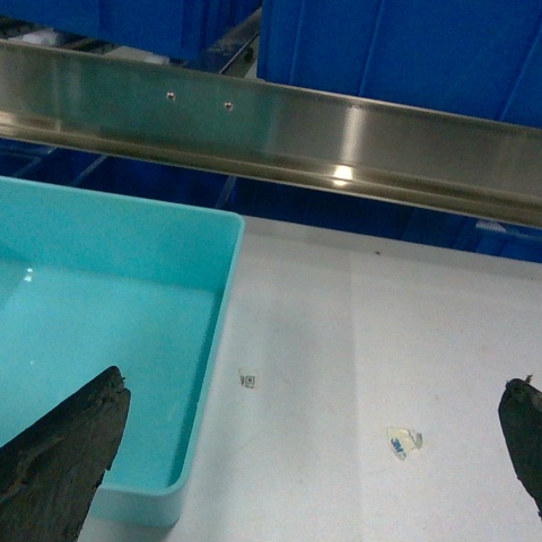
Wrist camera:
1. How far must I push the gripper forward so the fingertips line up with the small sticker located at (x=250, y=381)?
Roughly 224 mm.
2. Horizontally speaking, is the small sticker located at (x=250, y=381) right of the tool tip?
No.
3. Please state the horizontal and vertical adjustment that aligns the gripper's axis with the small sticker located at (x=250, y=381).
33 mm to the left, 208 mm down.
